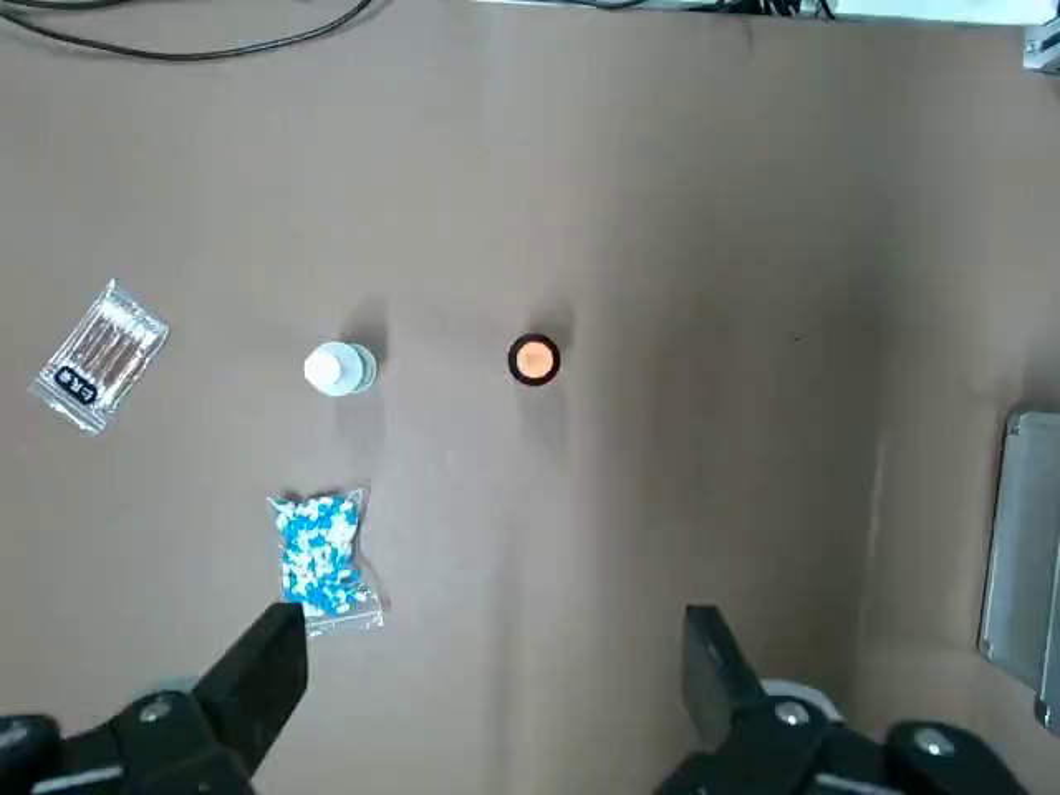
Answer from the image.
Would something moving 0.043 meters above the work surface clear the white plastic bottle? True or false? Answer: False
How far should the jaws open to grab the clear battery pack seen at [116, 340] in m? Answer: Best guess: 0.073 meters.
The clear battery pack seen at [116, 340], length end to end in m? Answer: I make the clear battery pack seen at [116, 340] about 0.126 meters.
